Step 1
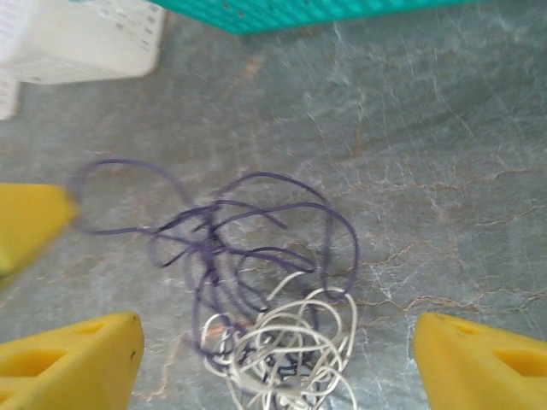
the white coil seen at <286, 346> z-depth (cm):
18
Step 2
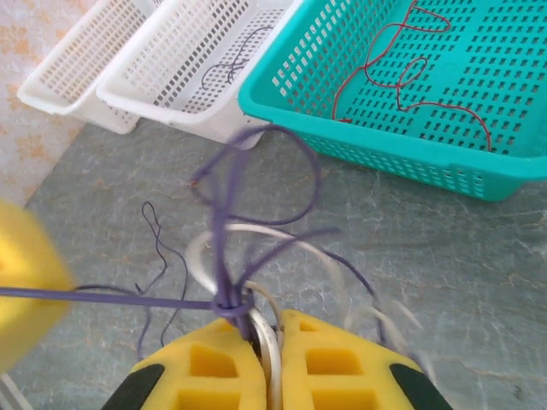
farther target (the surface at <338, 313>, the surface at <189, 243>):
surface at <189, 243>
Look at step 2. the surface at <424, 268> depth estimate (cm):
27
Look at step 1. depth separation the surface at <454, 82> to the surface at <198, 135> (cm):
9
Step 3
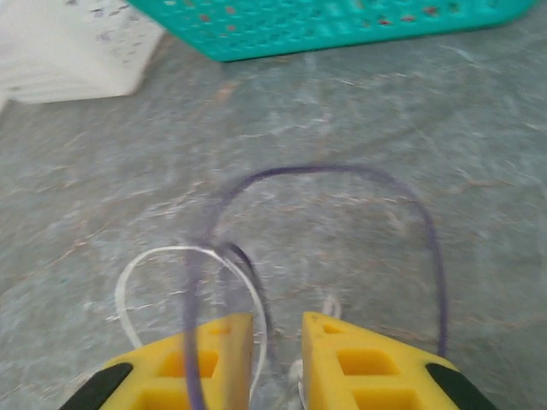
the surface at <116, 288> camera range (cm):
20
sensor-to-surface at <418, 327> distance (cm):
12
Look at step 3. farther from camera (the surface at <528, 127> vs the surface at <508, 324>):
surface at <528, 127>
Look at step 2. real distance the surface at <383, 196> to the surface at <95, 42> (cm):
66
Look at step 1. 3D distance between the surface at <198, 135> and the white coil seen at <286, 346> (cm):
16
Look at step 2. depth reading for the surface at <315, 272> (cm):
31
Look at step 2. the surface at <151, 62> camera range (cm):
49
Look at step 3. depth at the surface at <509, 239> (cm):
12
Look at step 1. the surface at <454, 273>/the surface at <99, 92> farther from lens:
surface at <99, 92>
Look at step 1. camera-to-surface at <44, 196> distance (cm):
13
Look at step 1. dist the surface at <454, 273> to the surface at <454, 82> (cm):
9
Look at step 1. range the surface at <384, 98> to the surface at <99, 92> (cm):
28
